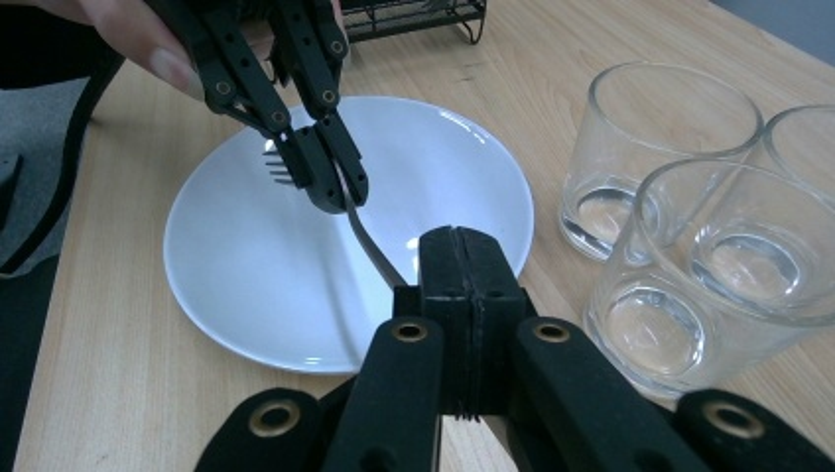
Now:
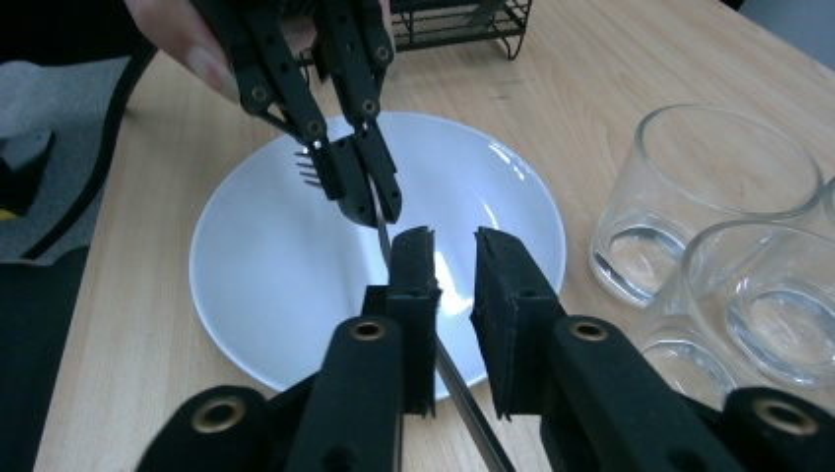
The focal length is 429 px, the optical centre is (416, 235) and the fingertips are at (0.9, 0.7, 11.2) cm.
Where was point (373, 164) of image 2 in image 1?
[337, 149]
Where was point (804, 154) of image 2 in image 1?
[744, 99]
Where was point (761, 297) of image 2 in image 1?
[719, 245]
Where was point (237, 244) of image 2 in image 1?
[210, 232]
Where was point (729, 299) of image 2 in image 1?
[691, 249]
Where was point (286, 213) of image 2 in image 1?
[256, 201]
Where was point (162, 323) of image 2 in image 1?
[140, 312]
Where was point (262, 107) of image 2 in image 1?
[227, 101]
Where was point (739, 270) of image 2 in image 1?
[695, 217]
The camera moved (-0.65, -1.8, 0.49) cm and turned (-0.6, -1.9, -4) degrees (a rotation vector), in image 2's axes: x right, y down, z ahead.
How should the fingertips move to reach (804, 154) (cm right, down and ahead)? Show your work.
Same point in image 1: (744, 99)
Lens distortion: small
Corrected for the turn = (744, 99) rotated by (0.6, 1.9, 4) degrees = (777, 115)
Disparity in y = 115 - 154 = -39 px
Pixels from centre = 115 - 235 = -120 px
Depth = (focal length · move down - pixels from centre · move ahead) / disparity = (429 · (-1.8) - (-120) · 0.49) / (-39) = (-772.2 - (-58.8)) / (-39) = -713.4 / (-39) = 18.3 cm
Right of the camera ≈ 16.7 cm
Down from the camera ≈ -3.5 cm
From the fingertips = (right, down, depth) - fingertips = (16.7, -3.5, 18.3) - (0.9, 0.7, 11.2) = (15.8, -4.2, 7.1) cm
Would closing now pinch that exact spot? no
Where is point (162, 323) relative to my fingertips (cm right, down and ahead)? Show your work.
Same point in image 1: (140, 312)
Lens distortion: small
Corrected for the turn = (140, 312) rotated by (0.6, 1.9, 4) degrees = (156, 287)
Disparity in y = 287 - 323 = -36 px
Pixels from centre = 287 - 235 = 52 px
Depth = (focal length · move down - pixels from centre · move ahead) / disparity = (429 · (-1.8) - 52 · 0.49) / (-36) = (-772.2 - 25.48) / (-36) = -797.68 / (-36) = 22.2 cm
Right of the camera = (x - centre x) · depth / focal length = (162 - 416) · 22.2 / 429 = -13.1 cm
Down from the camera = (y - centre y) · depth / focal length = (323 - 235) · 22.2 / 429 = 4.6 cm
From the fingertips = (right, down, depth) - fingertips = (-13.1, 4.6, 22.2) - (0.9, 0.7, 11.2) = (-14.0, 3.9, 11.0) cm
Would closing now pinch that exact spot? no
